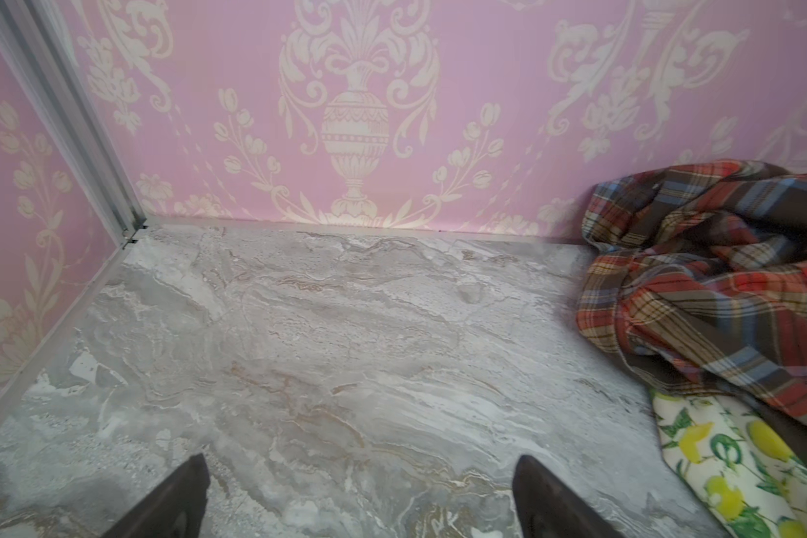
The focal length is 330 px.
- How far is the yellow lemon-print cloth at (742,471) from the end of the gripper fingers? Give it in centimetres.
- 31.4 centimetres.
- Is the plaid shirt at (707,300) to the gripper's left or to its right?
- Right.
- Along the gripper's forward direction, how far do the fingertips have left to the plaid shirt at (707,300)? Give it in centimetres.
- 16.7 centimetres.
